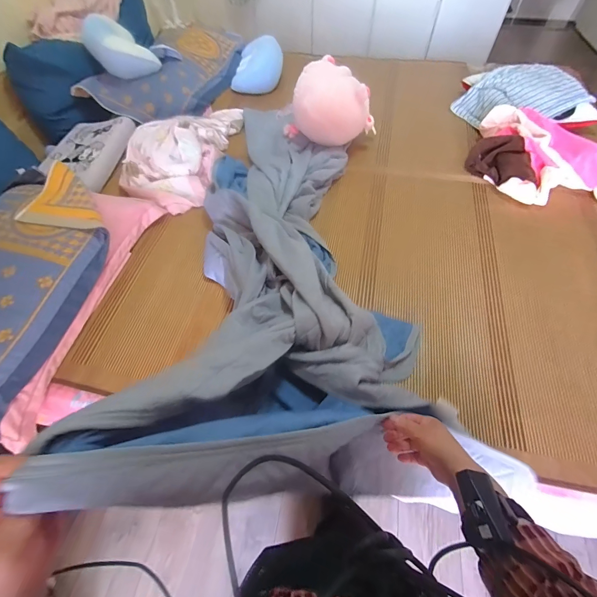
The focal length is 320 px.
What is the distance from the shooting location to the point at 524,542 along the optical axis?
31.7 cm

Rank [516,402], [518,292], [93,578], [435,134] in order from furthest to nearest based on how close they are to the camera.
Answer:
[435,134], [93,578], [518,292], [516,402]

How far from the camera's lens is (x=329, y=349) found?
2.195 ft

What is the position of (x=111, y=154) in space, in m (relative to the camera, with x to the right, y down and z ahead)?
(-0.637, -0.490, 1.099)

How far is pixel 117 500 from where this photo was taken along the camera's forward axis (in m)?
0.268

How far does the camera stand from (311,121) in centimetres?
104.5

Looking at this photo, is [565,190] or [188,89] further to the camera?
[188,89]

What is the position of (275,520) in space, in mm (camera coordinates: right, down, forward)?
(-77, 728, 1030)

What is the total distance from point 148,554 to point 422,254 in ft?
4.053

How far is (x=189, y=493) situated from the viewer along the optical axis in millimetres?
317

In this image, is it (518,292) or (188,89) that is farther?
(188,89)

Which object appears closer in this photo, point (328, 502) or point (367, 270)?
point (367, 270)

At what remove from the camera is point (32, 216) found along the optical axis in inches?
33.25

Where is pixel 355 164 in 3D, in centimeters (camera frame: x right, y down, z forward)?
(19.6, -45.7, 110.8)

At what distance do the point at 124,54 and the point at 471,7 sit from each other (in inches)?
80.54

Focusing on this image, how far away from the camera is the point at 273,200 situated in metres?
0.963

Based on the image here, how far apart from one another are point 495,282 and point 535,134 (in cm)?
59.2

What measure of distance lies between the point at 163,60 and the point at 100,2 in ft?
1.376

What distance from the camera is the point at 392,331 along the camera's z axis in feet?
2.505

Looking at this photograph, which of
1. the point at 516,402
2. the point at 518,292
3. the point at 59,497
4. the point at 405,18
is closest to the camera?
the point at 59,497

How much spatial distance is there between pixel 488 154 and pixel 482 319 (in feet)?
1.925

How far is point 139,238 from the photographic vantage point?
95.5 centimetres

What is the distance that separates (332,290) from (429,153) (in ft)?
2.394
